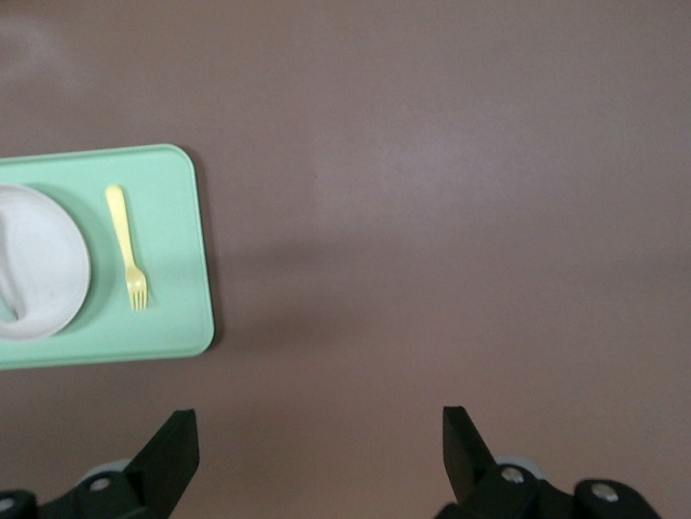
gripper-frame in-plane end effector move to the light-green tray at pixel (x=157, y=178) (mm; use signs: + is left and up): (223, 120)
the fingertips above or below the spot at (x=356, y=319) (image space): below
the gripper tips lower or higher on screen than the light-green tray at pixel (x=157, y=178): lower
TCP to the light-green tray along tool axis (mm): 371
